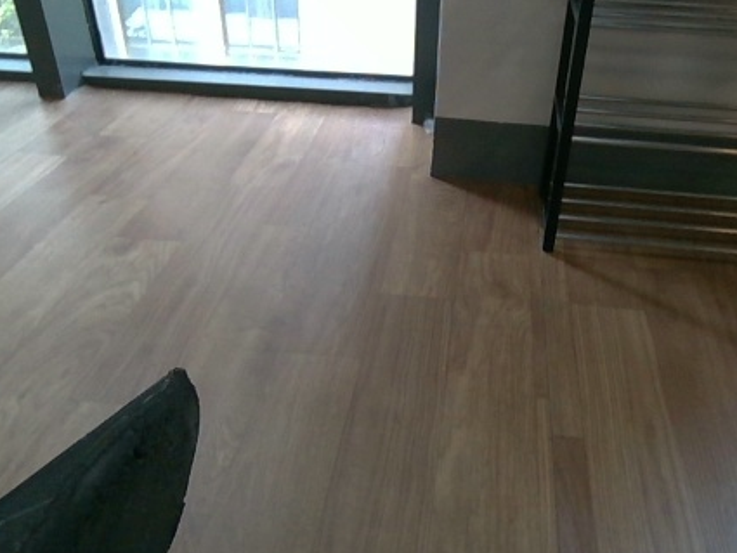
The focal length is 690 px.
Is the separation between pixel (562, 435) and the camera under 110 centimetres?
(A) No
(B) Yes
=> (B)
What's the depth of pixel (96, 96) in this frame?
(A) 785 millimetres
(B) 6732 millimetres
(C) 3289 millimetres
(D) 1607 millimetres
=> (D)
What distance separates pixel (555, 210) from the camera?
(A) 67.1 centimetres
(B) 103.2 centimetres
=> (B)
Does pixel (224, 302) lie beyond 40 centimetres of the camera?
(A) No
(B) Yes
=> (B)
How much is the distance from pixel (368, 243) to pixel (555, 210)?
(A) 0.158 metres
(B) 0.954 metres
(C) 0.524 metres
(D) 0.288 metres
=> (D)
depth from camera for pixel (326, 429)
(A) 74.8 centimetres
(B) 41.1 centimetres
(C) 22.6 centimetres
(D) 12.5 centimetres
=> (A)
